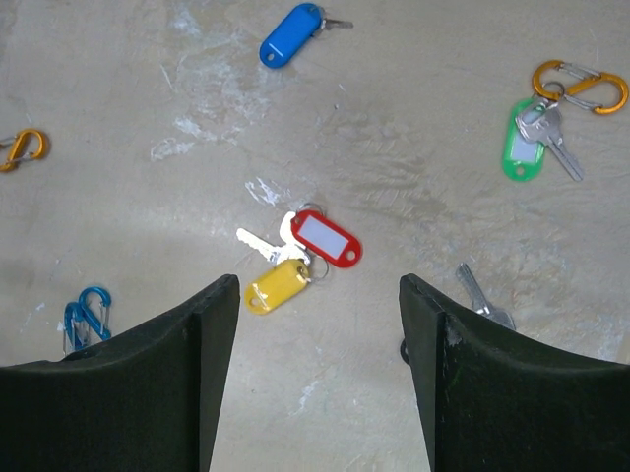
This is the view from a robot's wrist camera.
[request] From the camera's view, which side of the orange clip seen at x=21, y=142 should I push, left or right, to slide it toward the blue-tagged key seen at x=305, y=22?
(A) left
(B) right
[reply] (A) left
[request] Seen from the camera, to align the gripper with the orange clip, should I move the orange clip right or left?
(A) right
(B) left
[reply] (A) right
